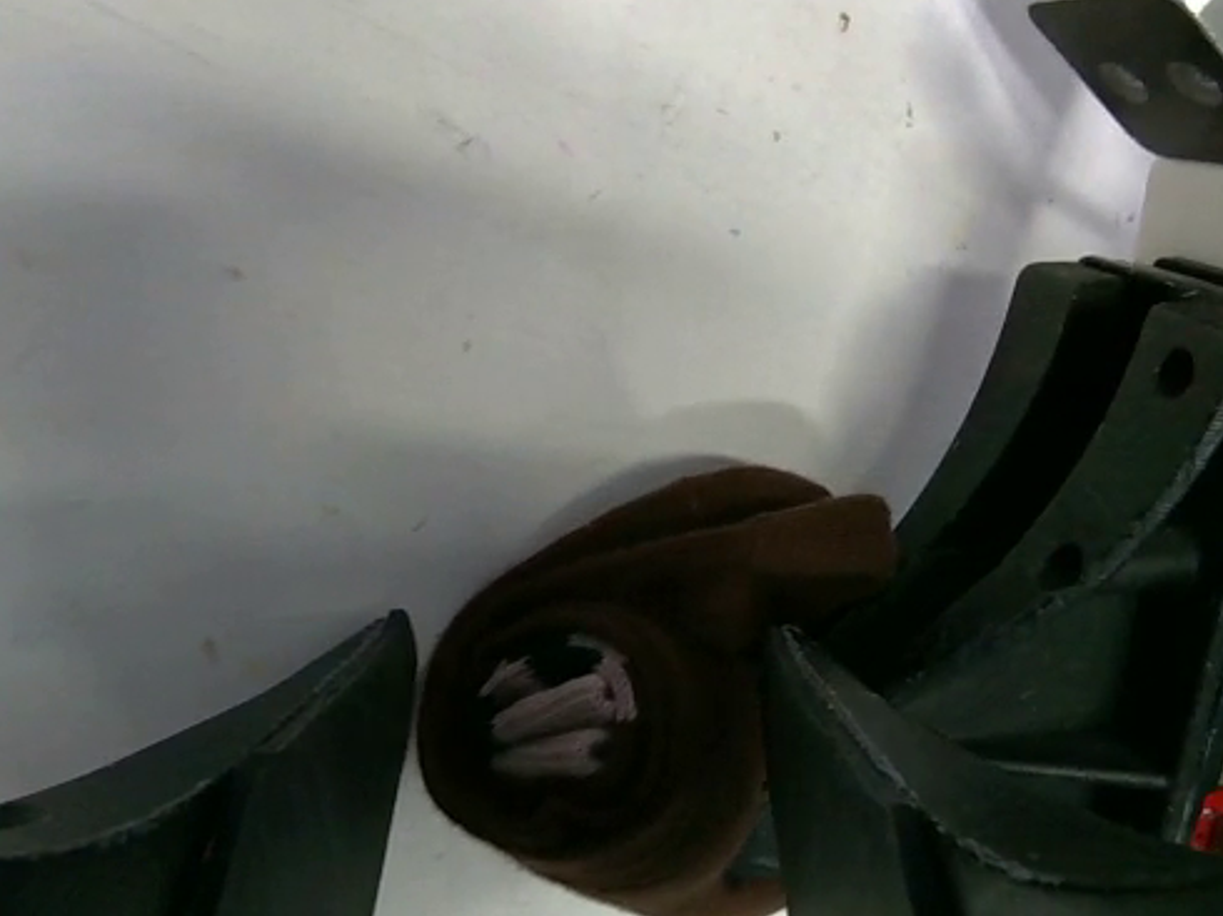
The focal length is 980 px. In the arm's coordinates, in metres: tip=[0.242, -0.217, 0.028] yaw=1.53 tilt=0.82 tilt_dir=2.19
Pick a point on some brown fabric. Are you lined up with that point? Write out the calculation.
Brown fabric: at (685, 572)
Going straight down, the gripper lands at: (584, 644)
Error right in the picture ≈ 0.020 m
Error up in the picture ≈ 0.007 m
Picture right, in the arm's axes = (cos(yaw), sin(yaw)) = (cos(1.53), sin(1.53)) = (0.041, 0.999)
Picture up, in the arm's axes = (-sin(yaw), cos(yaw)) = (-0.999, 0.041)
Move = error right × picture right + error up × picture up = 0.020 × (0.041, 0.999) + 0.007 × (-0.999, 0.041) = (-0.006, 0.020) m
Goal = tip + move = (0.242, -0.217) + (-0.006, 0.020) = (0.236, -0.197) m
Distance to move = √((-0.006)² + 0.020²) = 0.021 m
Lined up (within 0.02 m)? 0.021 ≥ 0.02, so no
